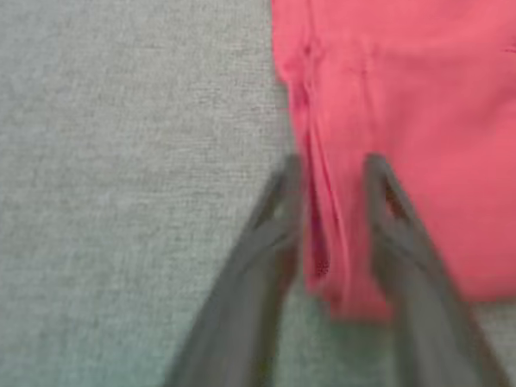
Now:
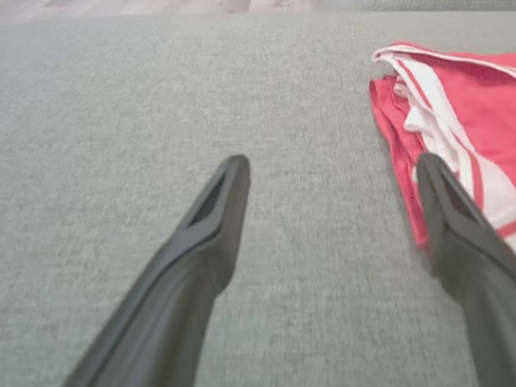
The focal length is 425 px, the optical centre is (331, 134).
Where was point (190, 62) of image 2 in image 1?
out of view
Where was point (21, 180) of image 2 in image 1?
out of view
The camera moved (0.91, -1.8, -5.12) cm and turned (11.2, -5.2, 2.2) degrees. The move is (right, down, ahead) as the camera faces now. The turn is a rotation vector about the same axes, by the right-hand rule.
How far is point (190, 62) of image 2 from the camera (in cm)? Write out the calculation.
In image 1: out of view, so can't triangulate
Estimated depth ≈ 30.7 cm
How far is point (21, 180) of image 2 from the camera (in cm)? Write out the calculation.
In image 1: out of view, so can't triangulate
Estimated depth ≈ 20.5 cm
